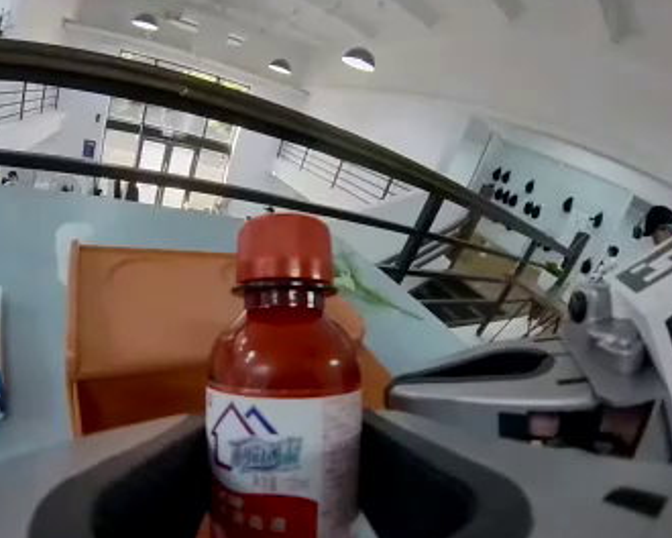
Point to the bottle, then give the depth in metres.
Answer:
(284, 418), 0.067 metres

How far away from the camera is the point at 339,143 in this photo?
0.767 metres

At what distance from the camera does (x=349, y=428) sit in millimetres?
75

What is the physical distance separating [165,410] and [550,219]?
666.8 cm

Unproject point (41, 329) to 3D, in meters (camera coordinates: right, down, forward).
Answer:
(-0.257, 0.055, 0.194)

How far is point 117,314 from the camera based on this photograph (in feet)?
0.567

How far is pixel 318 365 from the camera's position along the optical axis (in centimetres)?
7.4

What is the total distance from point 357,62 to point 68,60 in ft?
17.882

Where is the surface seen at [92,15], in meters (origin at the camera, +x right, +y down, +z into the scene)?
(-3.483, -3.959, 2.946)

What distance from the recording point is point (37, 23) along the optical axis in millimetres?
2093

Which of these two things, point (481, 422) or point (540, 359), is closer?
point (481, 422)

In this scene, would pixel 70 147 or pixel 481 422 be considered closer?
pixel 481 422

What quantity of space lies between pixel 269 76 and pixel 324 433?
6641mm

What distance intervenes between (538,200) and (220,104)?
644.7 centimetres

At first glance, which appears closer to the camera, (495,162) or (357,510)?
(357,510)

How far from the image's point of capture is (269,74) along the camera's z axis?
5.331 meters

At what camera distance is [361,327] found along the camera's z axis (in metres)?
0.289

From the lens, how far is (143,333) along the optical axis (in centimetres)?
17.3
